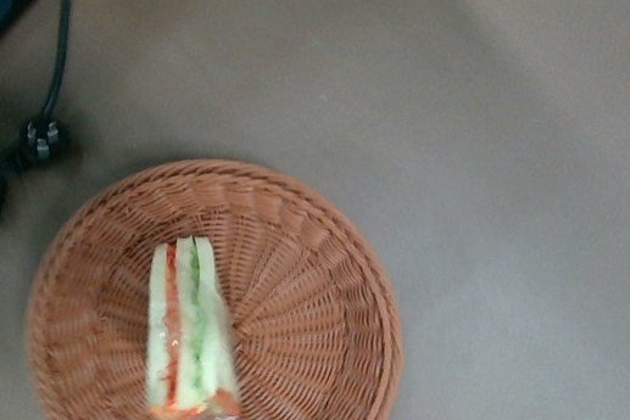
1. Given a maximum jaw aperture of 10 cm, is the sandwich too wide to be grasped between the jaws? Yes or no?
no
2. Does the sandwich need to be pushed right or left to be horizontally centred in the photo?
right
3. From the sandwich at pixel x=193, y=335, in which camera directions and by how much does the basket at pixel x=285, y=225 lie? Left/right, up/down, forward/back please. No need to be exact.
7 cm right / 8 cm up / 3 cm forward
